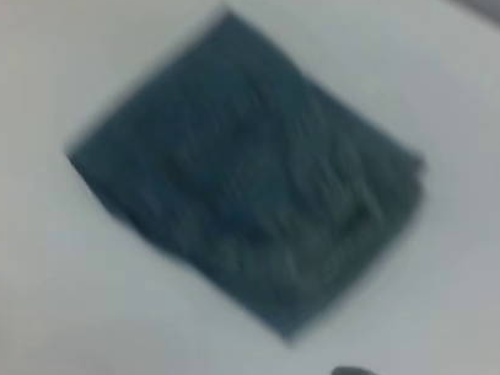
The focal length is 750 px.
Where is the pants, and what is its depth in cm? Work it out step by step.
Location: (245, 175)
Edge pixels: (139, 86), (368, 266)
Size in pixels = √((368 - 139)² + (266 - 86)²) = 291 px
Real size ≈ 26.2 cm
Distance from the camera = focal length × real size / size in pixels = 750 × 26.2 / 291 = 67.5 cm
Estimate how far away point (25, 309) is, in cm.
61.6
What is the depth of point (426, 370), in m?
0.597
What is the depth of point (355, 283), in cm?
62.4
